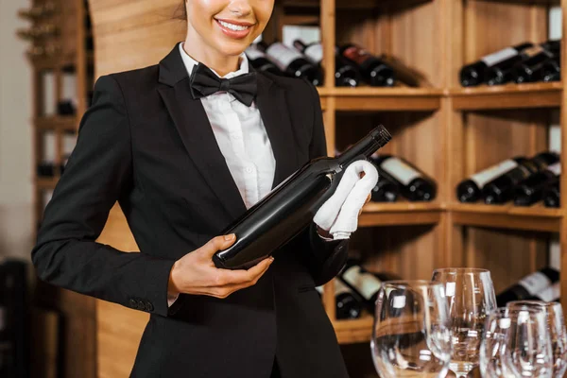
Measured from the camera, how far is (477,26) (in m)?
2.82

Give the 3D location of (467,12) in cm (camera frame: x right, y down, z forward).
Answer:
(66, -63, 281)

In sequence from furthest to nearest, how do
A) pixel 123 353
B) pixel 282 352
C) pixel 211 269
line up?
pixel 123 353, pixel 282 352, pixel 211 269

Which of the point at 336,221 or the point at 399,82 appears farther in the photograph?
the point at 399,82

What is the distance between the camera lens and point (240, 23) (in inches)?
51.2

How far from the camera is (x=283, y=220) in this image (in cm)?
111

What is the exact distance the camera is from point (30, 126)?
5.12 m

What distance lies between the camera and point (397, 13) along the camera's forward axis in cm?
297

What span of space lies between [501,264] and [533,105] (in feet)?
2.31

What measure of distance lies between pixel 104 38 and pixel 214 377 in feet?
5.01

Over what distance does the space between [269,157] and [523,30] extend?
187cm

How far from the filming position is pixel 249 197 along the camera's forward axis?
1.35m

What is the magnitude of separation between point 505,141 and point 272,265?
1.81m

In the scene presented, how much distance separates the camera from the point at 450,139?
275 cm

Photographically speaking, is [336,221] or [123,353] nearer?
[336,221]

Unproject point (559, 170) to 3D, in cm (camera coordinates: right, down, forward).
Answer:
(88, -6, 251)

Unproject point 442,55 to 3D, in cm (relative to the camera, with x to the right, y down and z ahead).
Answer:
(55, -47, 273)

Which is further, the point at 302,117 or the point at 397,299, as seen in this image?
the point at 302,117

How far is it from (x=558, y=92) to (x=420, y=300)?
1717 mm

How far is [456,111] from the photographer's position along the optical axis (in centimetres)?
273

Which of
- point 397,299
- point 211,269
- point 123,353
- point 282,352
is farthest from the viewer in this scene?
point 123,353

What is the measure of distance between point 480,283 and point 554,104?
149cm

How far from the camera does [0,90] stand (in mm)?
4992
